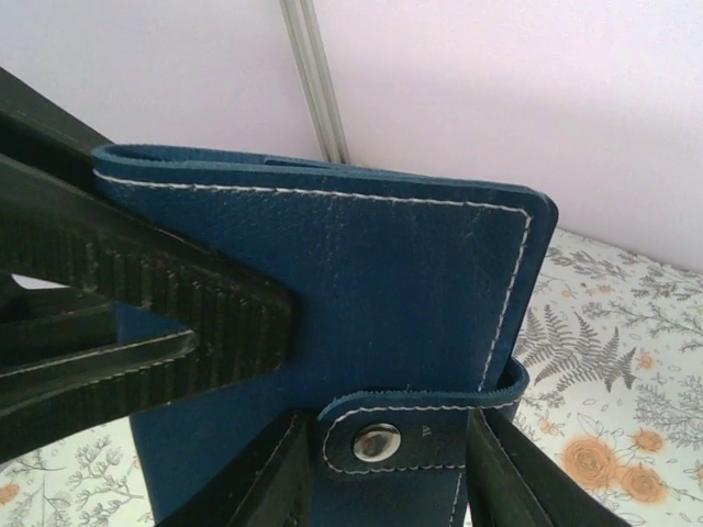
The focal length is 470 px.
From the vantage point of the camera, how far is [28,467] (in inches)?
19.48

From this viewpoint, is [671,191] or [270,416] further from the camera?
[671,191]

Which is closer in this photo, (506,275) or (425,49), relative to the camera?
(506,275)

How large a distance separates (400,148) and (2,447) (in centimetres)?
64.9

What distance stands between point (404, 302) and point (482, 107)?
522 mm

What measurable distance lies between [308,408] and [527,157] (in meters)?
0.53

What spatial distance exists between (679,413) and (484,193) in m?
0.44

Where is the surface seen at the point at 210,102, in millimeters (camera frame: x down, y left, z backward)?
(-192, 167, -576)

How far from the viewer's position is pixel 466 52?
0.51 m

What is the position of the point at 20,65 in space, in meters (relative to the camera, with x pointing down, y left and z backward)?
(-0.171, 0.285, -0.427)

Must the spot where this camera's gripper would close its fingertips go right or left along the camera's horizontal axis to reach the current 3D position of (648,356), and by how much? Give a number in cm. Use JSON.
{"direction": "right", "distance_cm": 28.2}

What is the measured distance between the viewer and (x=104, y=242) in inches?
2.56

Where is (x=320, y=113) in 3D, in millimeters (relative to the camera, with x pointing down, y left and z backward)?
(-222, 45, -704)

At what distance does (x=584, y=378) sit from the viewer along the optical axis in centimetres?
43.7

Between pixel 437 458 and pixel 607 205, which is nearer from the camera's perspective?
pixel 437 458

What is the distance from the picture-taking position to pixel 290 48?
63.7 cm

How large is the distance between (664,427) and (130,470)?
0.50 meters

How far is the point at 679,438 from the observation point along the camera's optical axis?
0.38 meters

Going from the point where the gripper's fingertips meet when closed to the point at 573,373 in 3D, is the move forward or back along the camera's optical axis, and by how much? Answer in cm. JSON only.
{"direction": "forward", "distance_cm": 34.7}

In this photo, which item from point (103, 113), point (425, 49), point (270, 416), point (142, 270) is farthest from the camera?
point (425, 49)

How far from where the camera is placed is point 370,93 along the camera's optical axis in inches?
25.50

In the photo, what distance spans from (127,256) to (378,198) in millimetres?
36

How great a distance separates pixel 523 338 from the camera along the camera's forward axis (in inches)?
18.91

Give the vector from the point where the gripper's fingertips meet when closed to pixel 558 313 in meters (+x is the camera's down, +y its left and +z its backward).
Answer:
(0.019, -0.214, -0.397)

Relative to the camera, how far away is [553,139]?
51.2 centimetres

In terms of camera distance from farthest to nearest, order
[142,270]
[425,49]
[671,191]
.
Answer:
[425,49], [671,191], [142,270]

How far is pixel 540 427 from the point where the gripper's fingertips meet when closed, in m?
0.38
